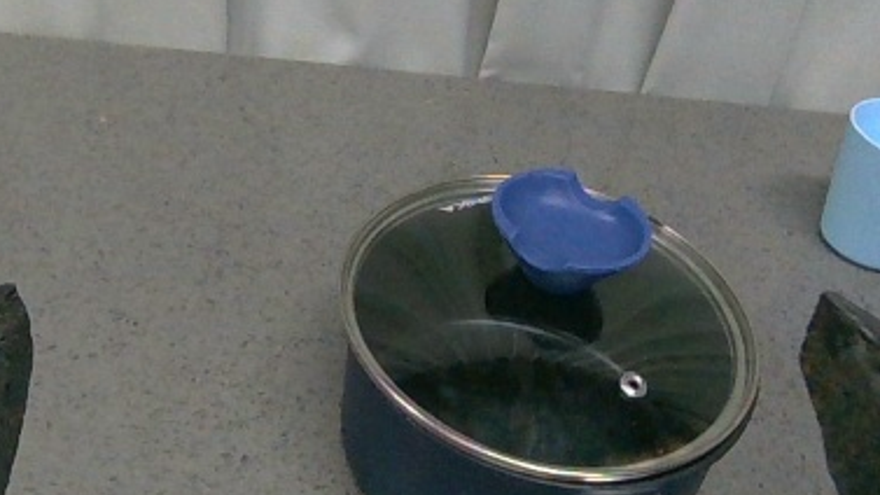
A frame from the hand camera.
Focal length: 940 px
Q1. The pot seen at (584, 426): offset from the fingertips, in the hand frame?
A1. About 0.085 meters to the right, 0.186 meters down and 0.161 meters forward.

